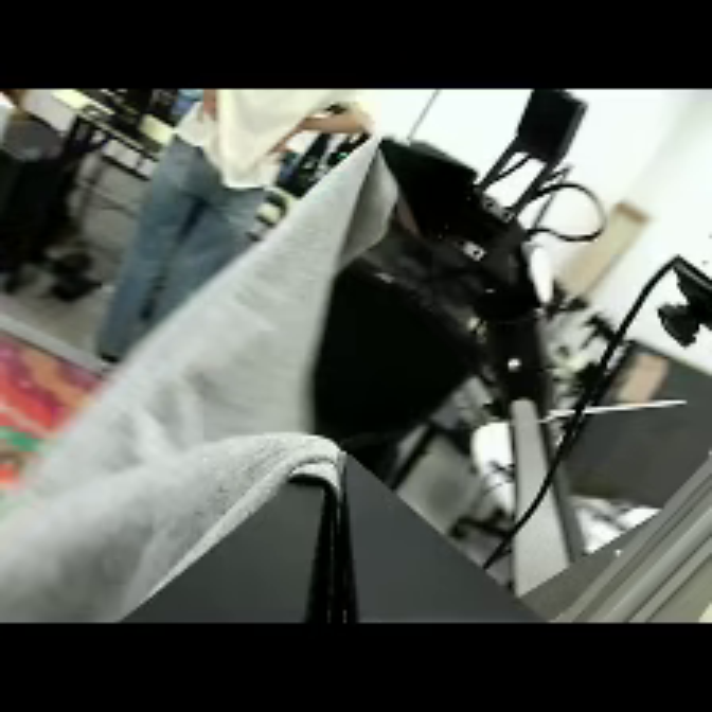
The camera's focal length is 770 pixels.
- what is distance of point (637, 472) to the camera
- approx. 1.732 metres
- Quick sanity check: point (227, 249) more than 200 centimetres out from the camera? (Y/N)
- Y
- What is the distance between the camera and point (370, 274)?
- approx. 1.695 metres
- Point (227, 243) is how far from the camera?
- approx. 2.451 metres
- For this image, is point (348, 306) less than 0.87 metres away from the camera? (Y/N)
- N
